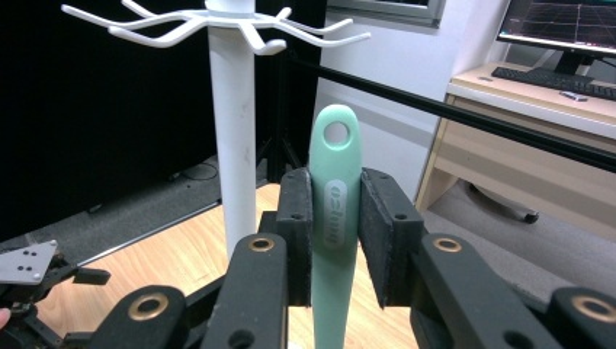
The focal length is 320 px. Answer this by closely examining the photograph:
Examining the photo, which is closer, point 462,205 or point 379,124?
point 379,124

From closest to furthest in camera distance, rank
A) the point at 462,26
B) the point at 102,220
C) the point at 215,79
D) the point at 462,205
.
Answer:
1. the point at 215,79
2. the point at 462,26
3. the point at 102,220
4. the point at 462,205

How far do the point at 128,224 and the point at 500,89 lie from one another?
1.686 metres

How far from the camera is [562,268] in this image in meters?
1.406

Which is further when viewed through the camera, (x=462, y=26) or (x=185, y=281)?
(x=462, y=26)

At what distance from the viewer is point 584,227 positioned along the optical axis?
1.151 metres

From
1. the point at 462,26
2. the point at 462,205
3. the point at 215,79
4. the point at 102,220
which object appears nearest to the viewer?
the point at 215,79

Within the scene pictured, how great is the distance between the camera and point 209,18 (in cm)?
11.8

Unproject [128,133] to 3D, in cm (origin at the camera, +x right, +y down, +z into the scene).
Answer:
(-78.2, -18.0, 137.4)

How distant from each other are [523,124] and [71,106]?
65.37 inches

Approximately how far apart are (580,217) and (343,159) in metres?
1.456

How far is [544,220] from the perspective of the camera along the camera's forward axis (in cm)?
169.5

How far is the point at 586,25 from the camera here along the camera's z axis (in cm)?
120.2

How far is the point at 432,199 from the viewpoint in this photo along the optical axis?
5.675 ft

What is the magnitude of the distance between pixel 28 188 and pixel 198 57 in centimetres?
84.6

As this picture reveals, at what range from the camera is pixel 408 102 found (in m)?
1.099

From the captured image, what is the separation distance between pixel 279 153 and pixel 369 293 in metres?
1.168

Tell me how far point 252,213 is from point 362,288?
0.405 m

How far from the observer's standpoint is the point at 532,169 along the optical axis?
1.200 m

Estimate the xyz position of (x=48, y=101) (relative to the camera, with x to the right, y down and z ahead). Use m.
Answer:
(-0.903, -0.255, 1.093)

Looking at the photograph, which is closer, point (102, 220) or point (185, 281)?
point (185, 281)

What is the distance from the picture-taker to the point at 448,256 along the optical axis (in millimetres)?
64

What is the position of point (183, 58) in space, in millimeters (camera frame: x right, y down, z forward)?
(-546, -509, 1390)
